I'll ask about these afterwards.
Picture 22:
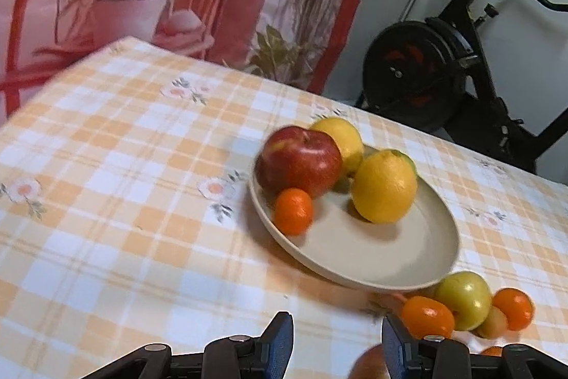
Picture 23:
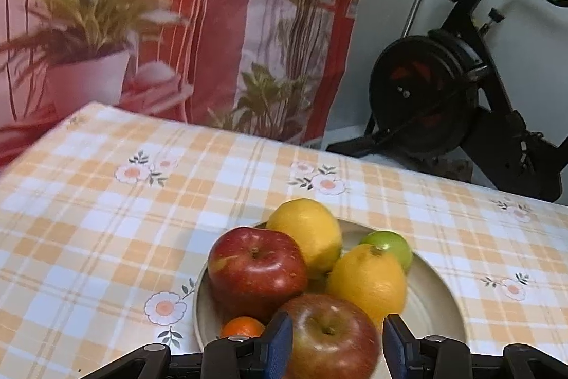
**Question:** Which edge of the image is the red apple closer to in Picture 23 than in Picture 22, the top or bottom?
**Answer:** bottom

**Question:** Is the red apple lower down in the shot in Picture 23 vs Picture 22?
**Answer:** yes

